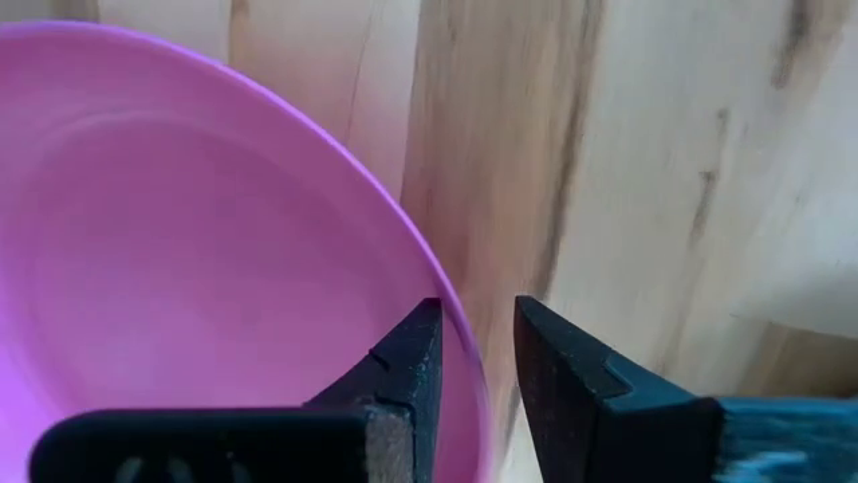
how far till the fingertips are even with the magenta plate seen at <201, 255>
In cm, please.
Roughly 2.1 cm.
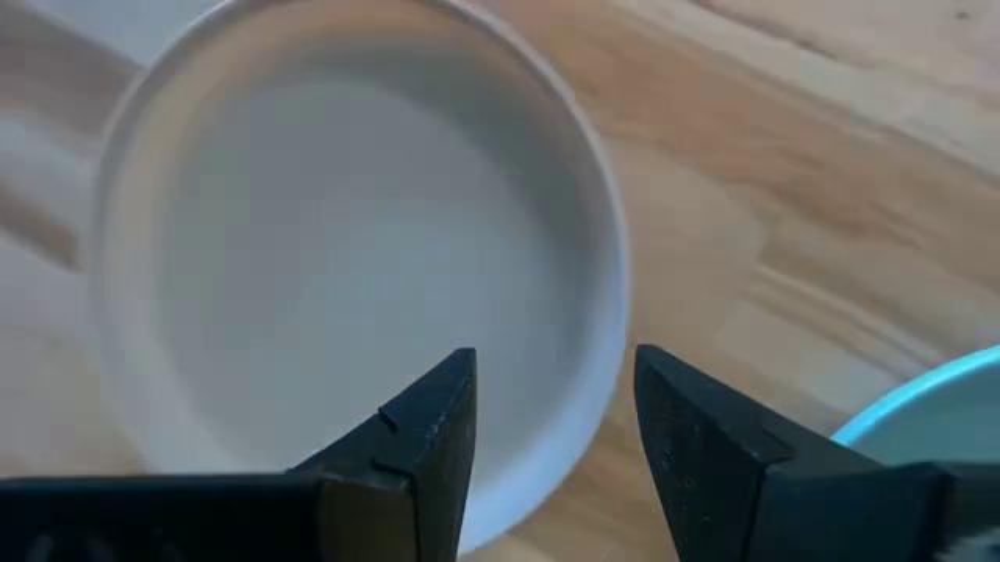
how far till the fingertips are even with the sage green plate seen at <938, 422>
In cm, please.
Roughly 2.0 cm.
